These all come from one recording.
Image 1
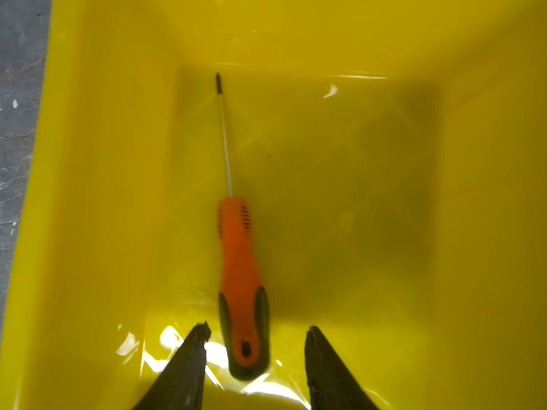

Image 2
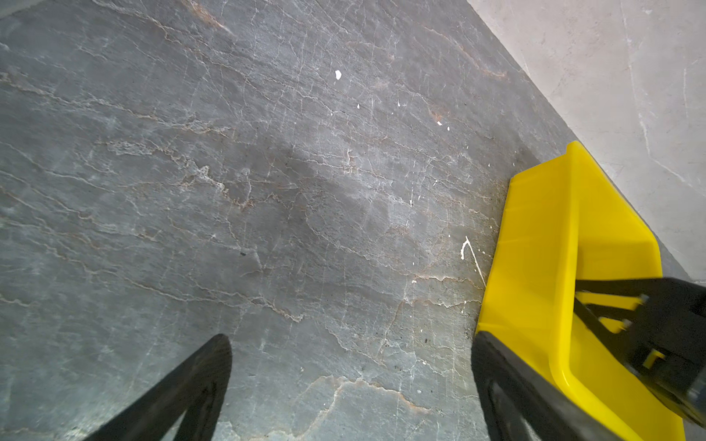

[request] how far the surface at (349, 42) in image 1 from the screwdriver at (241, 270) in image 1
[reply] 115 millimetres
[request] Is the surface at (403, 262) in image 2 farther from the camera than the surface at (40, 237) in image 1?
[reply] yes
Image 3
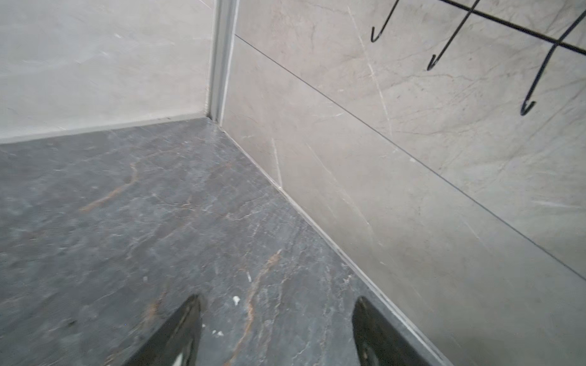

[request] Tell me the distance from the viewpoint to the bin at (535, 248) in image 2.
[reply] 230 millimetres
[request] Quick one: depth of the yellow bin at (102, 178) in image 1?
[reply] 82 millimetres
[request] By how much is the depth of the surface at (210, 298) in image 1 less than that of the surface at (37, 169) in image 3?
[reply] 159 millimetres
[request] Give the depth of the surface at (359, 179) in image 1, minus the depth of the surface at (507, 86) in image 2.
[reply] -262 millimetres
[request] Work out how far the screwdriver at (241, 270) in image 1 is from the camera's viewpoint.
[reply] 115 millimetres
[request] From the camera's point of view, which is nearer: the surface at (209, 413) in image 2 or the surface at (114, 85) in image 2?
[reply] the surface at (209, 413) in image 2
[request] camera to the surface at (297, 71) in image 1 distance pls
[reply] 132 millimetres
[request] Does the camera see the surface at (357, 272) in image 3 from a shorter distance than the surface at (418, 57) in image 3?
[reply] no
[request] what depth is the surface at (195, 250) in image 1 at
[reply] 129 millimetres
